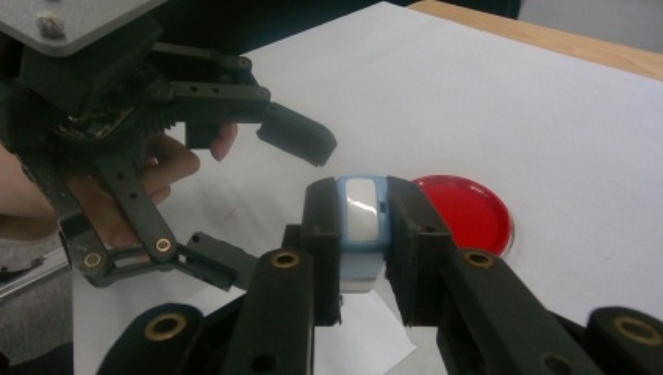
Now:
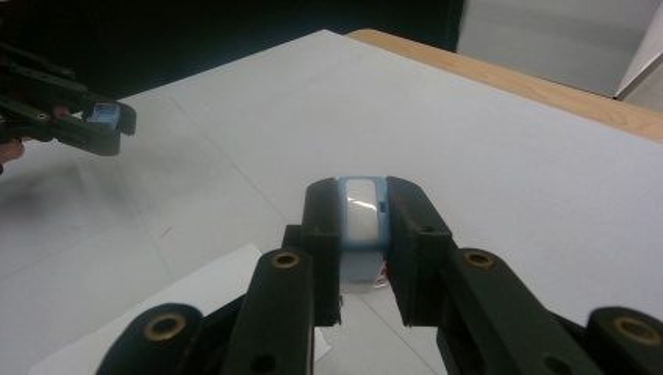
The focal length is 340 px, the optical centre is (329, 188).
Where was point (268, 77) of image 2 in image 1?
[326, 52]
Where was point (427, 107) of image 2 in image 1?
[506, 83]
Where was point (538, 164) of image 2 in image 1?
[652, 150]
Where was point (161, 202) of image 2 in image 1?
[225, 181]
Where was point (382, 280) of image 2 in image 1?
hidden
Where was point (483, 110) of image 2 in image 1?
[575, 87]
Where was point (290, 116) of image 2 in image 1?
[352, 93]
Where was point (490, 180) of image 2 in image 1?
[590, 167]
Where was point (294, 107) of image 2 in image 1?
[357, 83]
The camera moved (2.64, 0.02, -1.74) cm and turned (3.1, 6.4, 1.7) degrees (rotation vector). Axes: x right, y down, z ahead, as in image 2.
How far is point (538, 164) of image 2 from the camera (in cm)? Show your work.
In image 1: (652, 150)
Lens distortion: small
Corrected for the turn = (652, 150) rotated by (-3.1, -6.4, -1.7) degrees = (584, 163)
Shift in x = 584 - 538 = 46 px
Pixels from centre = 584 - 329 = 255 px
Depth = (focal length * move right - pixels from centre * move ahead) / shift = (340 * 2.64 - 255 * (-1.74)) / 46 = (897.6 - (-443.7)) / 46 = 1341.3 / 46 = 29.2 cm
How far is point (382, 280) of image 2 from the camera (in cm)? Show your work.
In image 1: hidden, so can't triangulate
Depth by eye ~ 21.6 cm
